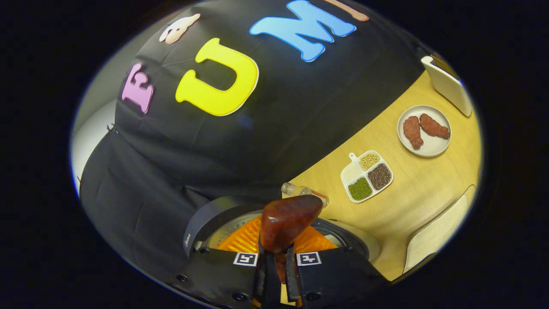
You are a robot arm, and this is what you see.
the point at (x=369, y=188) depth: 13.5 inches.
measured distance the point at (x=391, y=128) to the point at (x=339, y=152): 10.0 inches.
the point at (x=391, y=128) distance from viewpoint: 13.8 inches.
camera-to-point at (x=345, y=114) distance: 18.6 inches.
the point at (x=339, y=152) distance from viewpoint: 21.2 inches.
